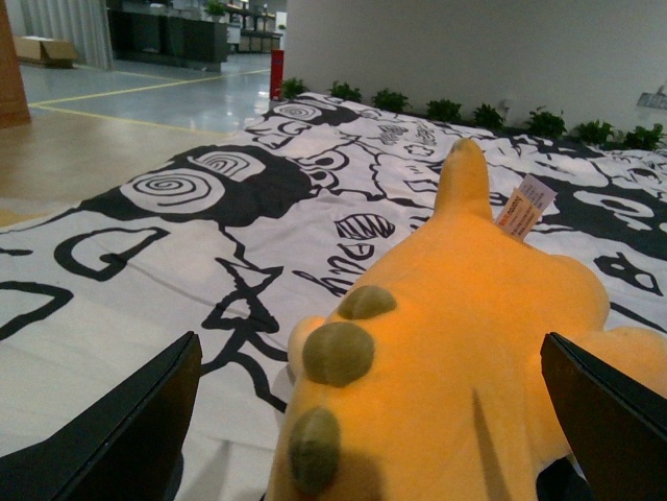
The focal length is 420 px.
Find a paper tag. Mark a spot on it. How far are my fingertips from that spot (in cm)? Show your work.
Where the fingertips would meet: pixel (366, 348), depth ~ 10.0 cm
Paper tag: pixel (523, 205), depth ~ 24.3 cm
Forward = object depth - fingertip depth = 24.3 - 10.0 = 14.3 cm
Right of the fingertips ~ 10.4 cm
Down from the fingertips ~ -5.2 cm
Total distance = sqrt(forward**2 + right**2 + down**2) = sqrt(14.3**2 + 10.4**2 + (-5.2)**2) = 18.4 cm
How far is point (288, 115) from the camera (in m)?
1.010
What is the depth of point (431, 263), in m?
0.192
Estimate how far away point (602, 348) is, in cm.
15.9
